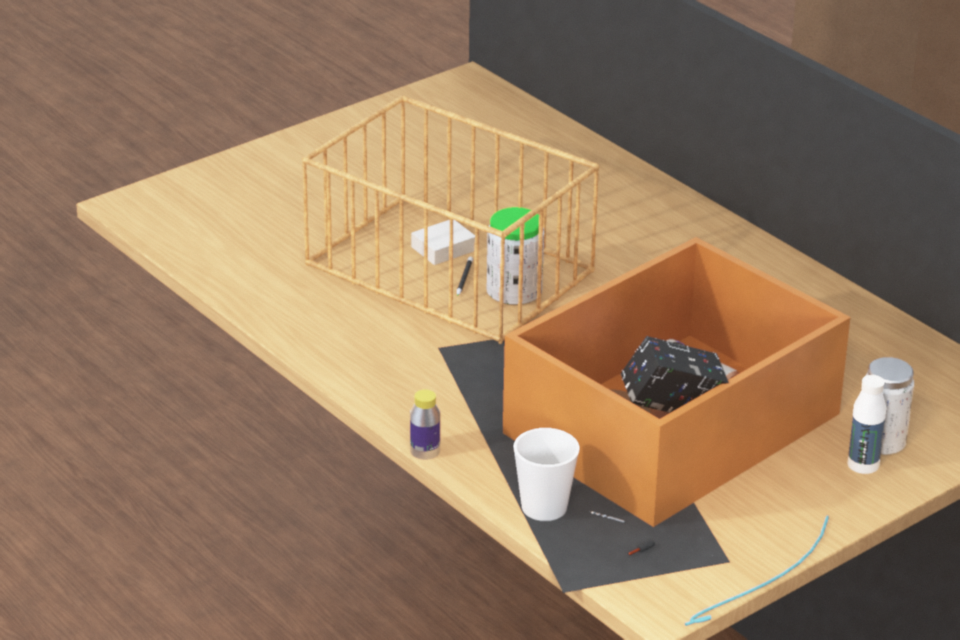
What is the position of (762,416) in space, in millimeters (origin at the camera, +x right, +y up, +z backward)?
(399, -136, -3524)

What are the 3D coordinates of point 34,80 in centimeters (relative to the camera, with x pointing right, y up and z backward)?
(-113.0, 60.7, -632.5)

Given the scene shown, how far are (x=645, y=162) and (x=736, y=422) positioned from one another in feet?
3.014

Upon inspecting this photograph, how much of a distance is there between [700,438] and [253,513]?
160.1 cm

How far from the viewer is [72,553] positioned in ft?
15.499

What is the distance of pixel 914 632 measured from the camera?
4.158 meters

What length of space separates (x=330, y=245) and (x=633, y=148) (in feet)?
2.122

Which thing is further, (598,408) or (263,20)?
(263,20)

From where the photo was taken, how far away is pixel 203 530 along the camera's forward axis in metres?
4.789

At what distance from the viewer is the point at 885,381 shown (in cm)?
352.1

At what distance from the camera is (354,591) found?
15.226 feet

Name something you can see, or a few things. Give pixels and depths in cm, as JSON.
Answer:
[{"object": "jar", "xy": [513, 257], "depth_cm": 385.5}]

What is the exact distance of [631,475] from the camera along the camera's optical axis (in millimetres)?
3435

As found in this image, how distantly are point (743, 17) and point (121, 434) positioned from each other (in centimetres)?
240.9

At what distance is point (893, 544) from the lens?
4.123 m

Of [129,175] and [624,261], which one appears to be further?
[129,175]

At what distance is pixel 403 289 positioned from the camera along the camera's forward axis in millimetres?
3897

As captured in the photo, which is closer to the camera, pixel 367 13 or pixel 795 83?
pixel 795 83
